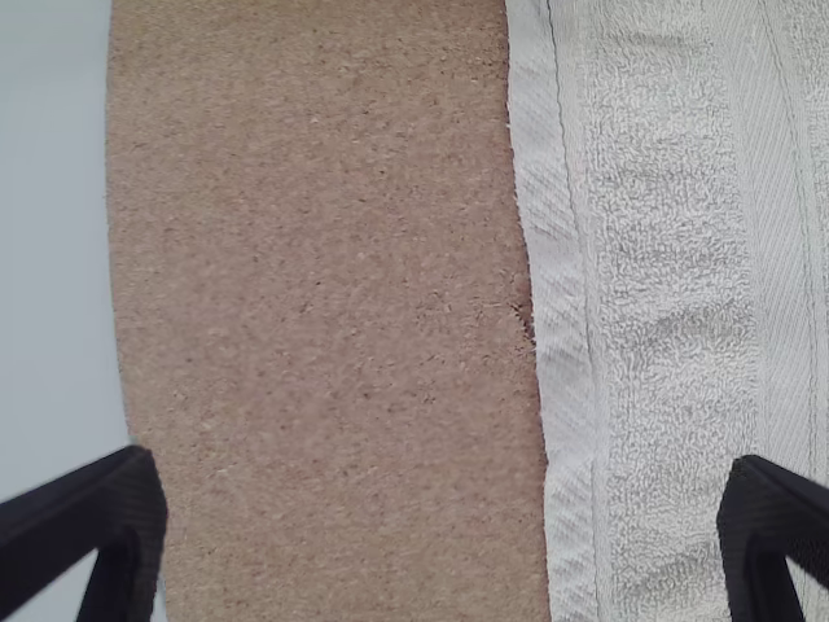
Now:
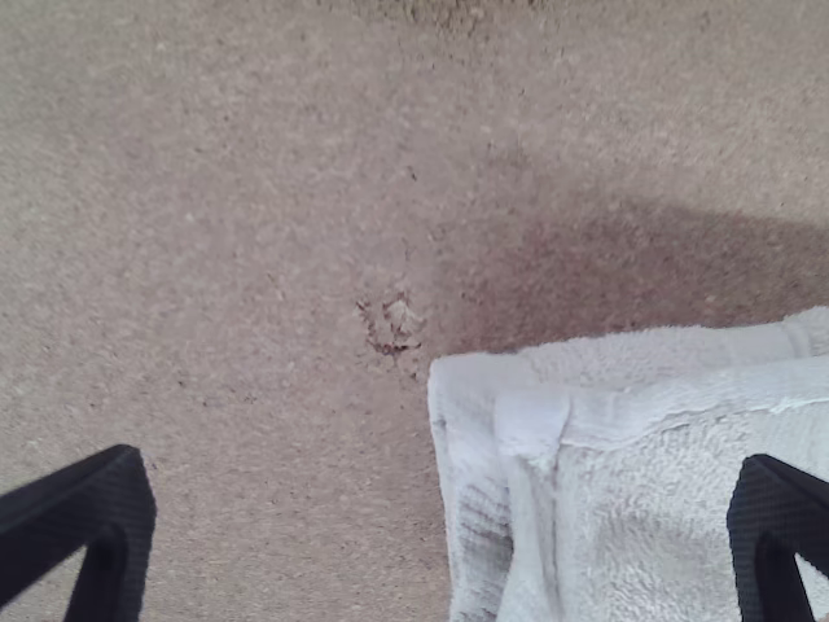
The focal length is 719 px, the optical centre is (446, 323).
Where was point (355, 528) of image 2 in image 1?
[530, 501]
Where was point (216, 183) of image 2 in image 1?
[379, 223]
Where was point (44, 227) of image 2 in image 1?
[222, 278]
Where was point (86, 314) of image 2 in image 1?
[272, 348]
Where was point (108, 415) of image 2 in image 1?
[301, 433]
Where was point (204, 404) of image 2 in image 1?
[390, 411]
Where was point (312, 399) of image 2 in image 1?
[484, 393]
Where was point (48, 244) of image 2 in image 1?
[228, 292]
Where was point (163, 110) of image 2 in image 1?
[321, 168]
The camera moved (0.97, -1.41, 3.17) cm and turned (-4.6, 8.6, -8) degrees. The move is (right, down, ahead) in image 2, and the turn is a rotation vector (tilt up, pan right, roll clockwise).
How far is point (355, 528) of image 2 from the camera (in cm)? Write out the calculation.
Match in image 1: (530, 501)
Lens distortion: too large to triangulate
Depth: about 16.0 cm
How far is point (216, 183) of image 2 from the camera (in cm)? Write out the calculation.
Match in image 1: (379, 223)
Lens distortion: too large to triangulate
Depth: about 14.3 cm
